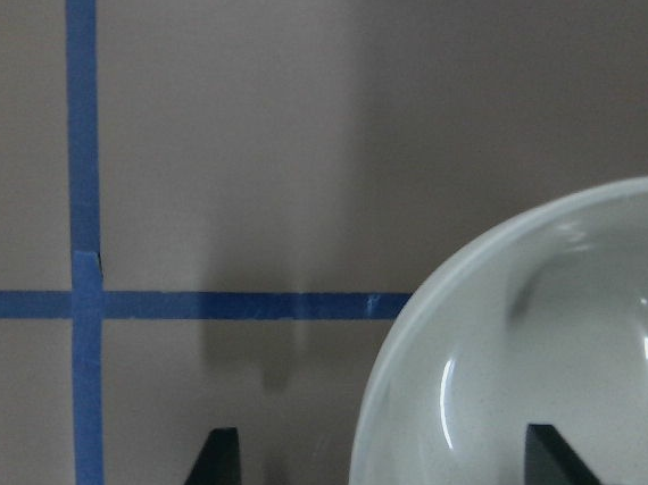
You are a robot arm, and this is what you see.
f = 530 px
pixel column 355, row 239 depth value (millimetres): 189
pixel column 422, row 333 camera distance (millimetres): 178
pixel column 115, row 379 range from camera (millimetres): 191
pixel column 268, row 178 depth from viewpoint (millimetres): 186
